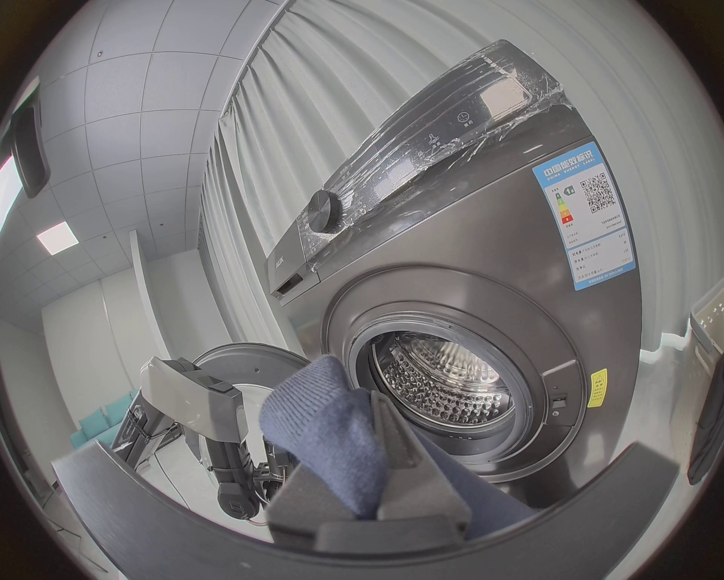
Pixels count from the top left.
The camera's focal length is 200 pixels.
**How far back from the lens is pixel (494, 341)? Round it.**
Approx. 7 inches.

**I need to know: is pixel (301, 265) nearer the camera than pixel (378, 277) is?**
No.

**What distance is there between pixel (494, 341) and pixel (326, 126)? Round it.**
Approx. 45 inches.

